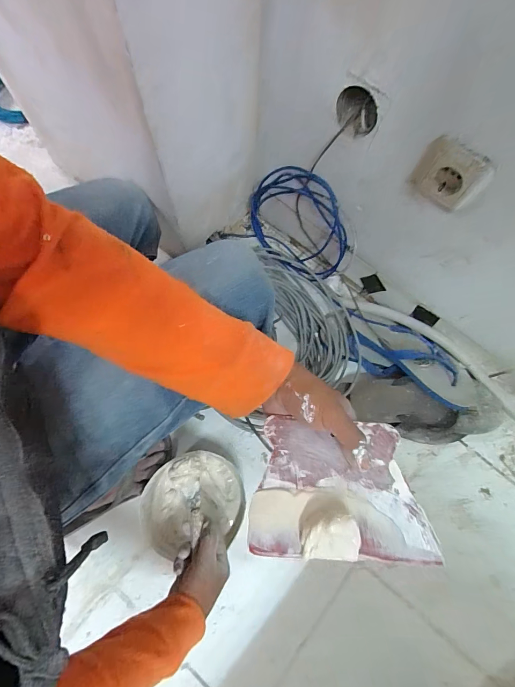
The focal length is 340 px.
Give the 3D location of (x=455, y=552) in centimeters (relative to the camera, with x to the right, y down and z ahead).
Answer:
(35.4, 37.3, 60.4)

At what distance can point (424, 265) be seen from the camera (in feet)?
1.96

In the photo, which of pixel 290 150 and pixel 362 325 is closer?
pixel 290 150

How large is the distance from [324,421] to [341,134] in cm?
42.8

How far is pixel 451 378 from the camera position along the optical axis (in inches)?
25.02

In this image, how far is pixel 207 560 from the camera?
487 mm

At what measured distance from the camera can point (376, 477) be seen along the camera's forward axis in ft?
1.06

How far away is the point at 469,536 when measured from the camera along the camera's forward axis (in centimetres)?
62.0

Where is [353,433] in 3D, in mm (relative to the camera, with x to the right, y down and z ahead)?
(89, 83, 314)

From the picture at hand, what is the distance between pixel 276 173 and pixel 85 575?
0.79m

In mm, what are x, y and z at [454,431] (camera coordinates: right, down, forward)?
(379, 169, 651)

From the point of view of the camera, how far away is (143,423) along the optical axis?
34.3cm

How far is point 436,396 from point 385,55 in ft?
1.74

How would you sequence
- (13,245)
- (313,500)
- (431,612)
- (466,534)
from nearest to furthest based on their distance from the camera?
1. (13,245)
2. (313,500)
3. (431,612)
4. (466,534)

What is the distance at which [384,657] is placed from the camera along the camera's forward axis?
55.7cm

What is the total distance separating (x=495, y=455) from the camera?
670mm

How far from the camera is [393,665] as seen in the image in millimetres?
551

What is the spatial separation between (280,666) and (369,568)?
0.21m

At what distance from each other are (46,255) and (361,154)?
1.507 ft

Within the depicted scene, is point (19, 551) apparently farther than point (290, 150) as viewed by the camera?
No

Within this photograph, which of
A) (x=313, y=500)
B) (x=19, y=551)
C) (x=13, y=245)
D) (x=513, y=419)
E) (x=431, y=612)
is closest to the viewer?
(x=19, y=551)

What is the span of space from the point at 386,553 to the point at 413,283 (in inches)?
19.09

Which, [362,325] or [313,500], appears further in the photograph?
[362,325]
